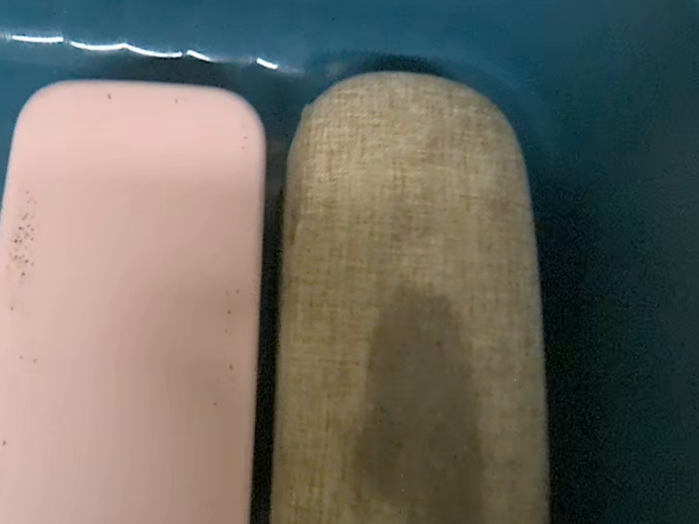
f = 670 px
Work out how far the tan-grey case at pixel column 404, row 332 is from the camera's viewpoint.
16.5 cm
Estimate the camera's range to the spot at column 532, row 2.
18.5 cm
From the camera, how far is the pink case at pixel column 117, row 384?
15.4 cm
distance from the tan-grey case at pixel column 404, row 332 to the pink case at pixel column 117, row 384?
6.8 cm
